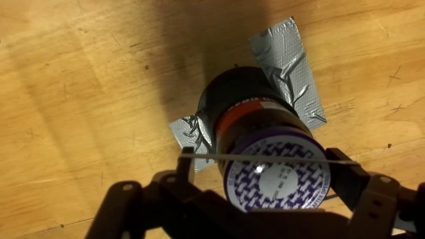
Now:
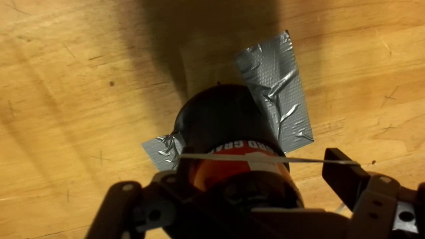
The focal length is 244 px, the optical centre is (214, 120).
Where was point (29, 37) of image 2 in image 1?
[86, 29]
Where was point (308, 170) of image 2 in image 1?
hidden
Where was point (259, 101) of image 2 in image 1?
[272, 82]
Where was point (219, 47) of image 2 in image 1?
[236, 33]
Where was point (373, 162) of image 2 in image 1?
[389, 145]
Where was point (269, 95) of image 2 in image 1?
[281, 76]
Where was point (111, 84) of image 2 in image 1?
[146, 68]
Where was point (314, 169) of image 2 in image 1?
hidden
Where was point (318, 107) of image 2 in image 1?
[327, 87]
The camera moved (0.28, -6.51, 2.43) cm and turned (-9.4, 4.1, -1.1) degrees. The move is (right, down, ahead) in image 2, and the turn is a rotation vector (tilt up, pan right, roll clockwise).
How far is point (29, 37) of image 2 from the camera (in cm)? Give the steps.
Same point in image 1: (86, 29)
Lens distortion: small
With the camera's turn undone = (86, 29) rotated by (9.4, -4.1, 1.1) degrees = (53, -28)
Shift in y = -28 - 37 = -65 px
Pixels from centre = -28 - 120 = -148 px
Depth = (focal length * move down - pixels from centre * move ahead) / shift = (244 * (-6.51) - (-148) * 2.43) / (-65) = (-1588.44 - (-359.64)) / (-65) = -1228.8 / (-65) = 18.9 cm
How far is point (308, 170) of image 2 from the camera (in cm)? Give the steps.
Same point in image 1: hidden, so can't triangulate
Depth ≈ 28.8 cm
